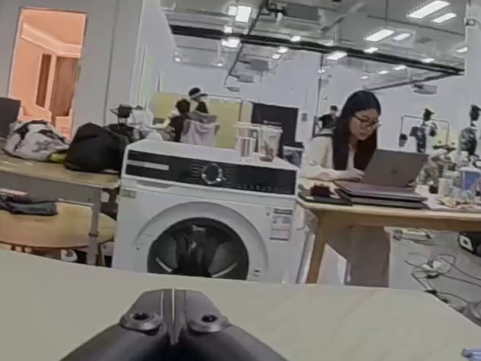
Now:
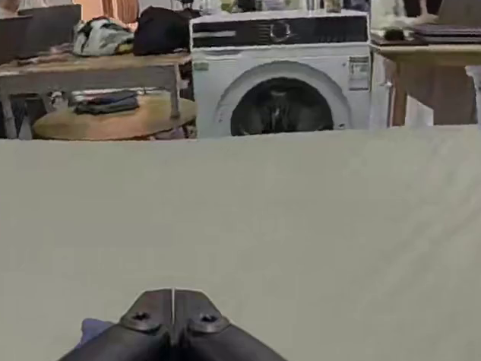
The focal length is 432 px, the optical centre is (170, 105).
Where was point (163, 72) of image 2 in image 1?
[90, 191]
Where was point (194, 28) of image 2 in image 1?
[129, 155]
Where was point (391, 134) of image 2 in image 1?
[307, 290]
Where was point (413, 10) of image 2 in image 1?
[341, 162]
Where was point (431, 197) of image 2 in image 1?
out of view
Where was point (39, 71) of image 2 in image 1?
out of view
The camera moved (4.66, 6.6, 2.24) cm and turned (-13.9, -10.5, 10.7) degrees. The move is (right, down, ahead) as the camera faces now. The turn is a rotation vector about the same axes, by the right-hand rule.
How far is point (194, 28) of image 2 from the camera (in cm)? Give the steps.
Match in image 1: (129, 155)
Lens distortion: small
Without the rotation = (129, 155) rotated by (13.9, 10.5, -10.7) degrees = (208, 49)
Shift in y = 49 − 28 = 21 px
Pixels from centre = 49 − 105 = -56 px
Depth = (focal length × move down − pixels from centre × move ahead) ÷ shift = (432 × 6.6 − (-56) × 2.24) ÷ 21 = (2851.2 − (-125.44)) ÷ 21 = 2976.64 ÷ 21 = 141.7 cm
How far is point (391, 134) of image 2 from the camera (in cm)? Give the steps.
Match in image 1: (307, 290)
Lens distortion: too large to triangulate
Depth by eye ≈ 94.9 cm
